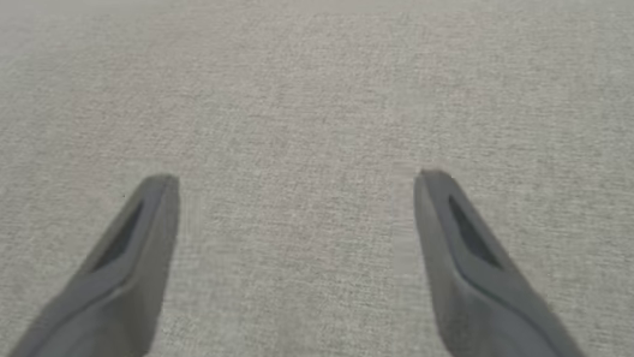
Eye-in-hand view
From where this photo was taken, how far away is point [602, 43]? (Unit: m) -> 0.268 m.
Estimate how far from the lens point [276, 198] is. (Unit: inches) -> 8.7 in.
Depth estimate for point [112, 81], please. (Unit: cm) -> 30.7 cm.
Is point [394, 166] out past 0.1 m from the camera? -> Yep.
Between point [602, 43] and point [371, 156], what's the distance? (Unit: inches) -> 5.0 in.
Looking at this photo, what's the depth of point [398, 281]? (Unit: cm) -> 18.7 cm.
